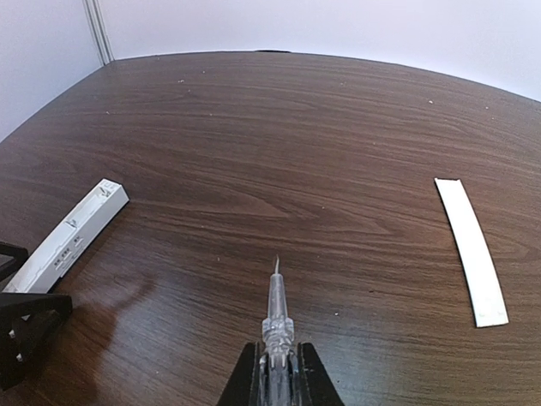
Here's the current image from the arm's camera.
The actual distance between pixel <93, 42> and pixel <242, 291> is close to 855 mm.
Measured from the camera, pixel <118, 374> is 149 mm away.
The distance between the lens and pixel <472, 345> is 145 mm.
Pixel <242, 291> has a depth from the camera of 191 mm.
